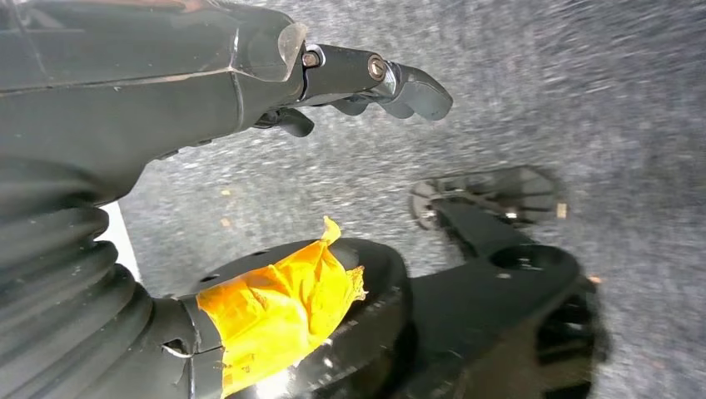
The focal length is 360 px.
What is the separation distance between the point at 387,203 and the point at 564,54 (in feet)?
1.05

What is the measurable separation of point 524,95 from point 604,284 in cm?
27.3

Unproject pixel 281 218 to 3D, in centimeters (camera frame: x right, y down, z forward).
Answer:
(-14.7, 4.4, 73.1)

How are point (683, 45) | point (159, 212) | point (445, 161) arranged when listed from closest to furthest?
point (683, 45) → point (445, 161) → point (159, 212)

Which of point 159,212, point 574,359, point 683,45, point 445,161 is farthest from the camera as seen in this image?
point 159,212

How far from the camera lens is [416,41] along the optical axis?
0.52m

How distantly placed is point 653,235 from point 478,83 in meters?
0.29

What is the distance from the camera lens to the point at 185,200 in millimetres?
878

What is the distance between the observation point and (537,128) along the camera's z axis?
1.532 feet

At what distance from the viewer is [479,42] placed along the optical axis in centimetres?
47.8

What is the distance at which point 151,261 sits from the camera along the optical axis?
1025mm

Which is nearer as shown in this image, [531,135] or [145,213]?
[531,135]

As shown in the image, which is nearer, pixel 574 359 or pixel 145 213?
pixel 574 359

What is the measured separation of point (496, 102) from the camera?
1.589ft

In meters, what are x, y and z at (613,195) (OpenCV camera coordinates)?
(0.324, -0.001, 0.444)

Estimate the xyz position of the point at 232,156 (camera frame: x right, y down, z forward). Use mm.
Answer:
(-257, -85, 759)

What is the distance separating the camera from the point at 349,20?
560 mm

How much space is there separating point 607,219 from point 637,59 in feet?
0.63

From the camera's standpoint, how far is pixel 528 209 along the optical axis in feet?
1.60

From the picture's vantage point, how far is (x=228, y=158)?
0.77 m

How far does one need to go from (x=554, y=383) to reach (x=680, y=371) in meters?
0.46

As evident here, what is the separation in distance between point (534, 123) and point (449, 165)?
0.412 ft
